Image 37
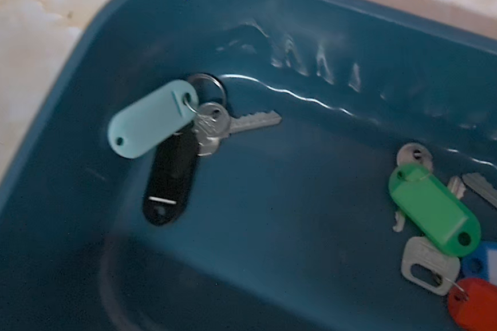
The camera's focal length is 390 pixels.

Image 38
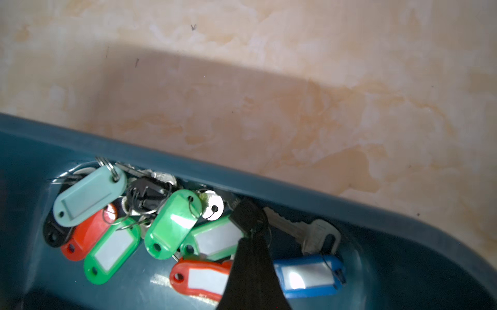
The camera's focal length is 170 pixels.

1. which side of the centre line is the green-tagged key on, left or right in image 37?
Right
